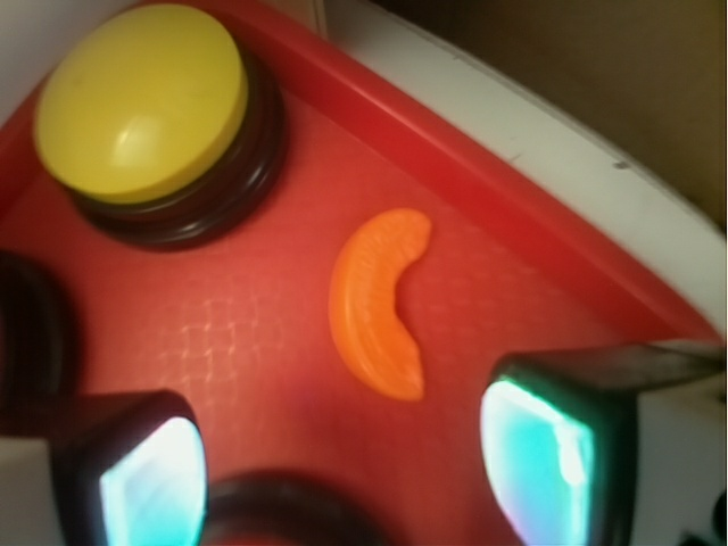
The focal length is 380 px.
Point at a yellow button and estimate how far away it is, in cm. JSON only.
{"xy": [142, 107], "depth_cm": 11.0}
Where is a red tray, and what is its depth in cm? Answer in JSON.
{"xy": [221, 323], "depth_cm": 13.3}
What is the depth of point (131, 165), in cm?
11.0
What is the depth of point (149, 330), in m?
0.13
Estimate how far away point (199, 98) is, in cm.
11.3
